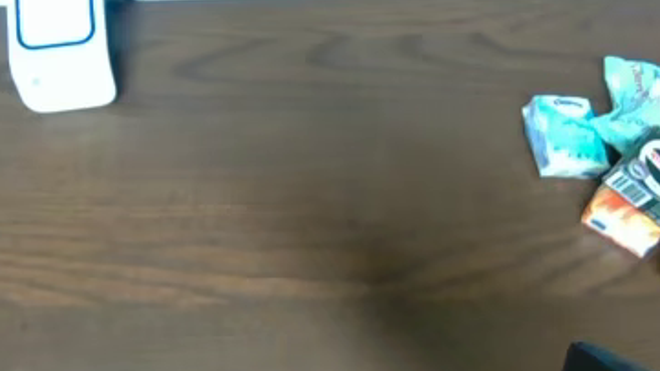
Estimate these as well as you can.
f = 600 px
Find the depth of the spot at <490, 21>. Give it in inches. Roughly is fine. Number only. 26
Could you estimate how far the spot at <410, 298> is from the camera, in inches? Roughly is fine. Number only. 19
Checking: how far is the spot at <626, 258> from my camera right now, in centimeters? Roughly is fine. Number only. 52
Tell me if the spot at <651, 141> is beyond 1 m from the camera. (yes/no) no
